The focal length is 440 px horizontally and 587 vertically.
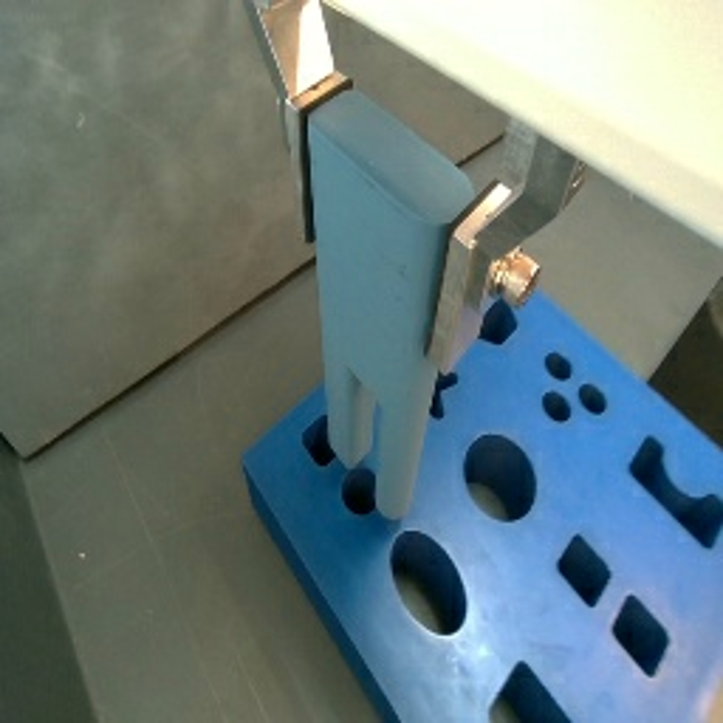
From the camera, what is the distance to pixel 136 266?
0.331 metres

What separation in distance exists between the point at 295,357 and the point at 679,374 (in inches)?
11.78

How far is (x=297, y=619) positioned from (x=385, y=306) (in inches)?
7.23

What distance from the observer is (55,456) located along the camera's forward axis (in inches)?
12.23

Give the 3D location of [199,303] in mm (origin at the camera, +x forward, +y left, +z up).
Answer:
(357, 124, 37)

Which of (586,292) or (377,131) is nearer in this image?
(377,131)

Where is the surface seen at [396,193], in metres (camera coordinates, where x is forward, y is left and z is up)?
(0.115, -0.011, 0.034)

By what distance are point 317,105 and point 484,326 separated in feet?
0.796

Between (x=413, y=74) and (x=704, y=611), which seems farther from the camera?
(x=413, y=74)

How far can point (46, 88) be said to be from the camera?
0.975 feet

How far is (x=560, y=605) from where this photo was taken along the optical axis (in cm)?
22.8

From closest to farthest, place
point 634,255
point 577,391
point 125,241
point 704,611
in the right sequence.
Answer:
1. point 704,611
2. point 577,391
3. point 125,241
4. point 634,255

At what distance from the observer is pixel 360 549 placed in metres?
0.238

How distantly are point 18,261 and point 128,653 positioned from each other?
0.206m

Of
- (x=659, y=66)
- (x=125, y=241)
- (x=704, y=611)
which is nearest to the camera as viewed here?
(x=659, y=66)

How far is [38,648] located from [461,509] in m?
0.233

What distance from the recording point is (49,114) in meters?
0.299

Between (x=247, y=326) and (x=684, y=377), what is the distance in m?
0.346

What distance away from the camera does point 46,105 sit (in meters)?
0.298

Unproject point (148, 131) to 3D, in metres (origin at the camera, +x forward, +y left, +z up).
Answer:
(0.329, 0.153, 0.131)

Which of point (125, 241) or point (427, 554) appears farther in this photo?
point (125, 241)

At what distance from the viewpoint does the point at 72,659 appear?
24.8cm

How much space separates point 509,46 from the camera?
74mm
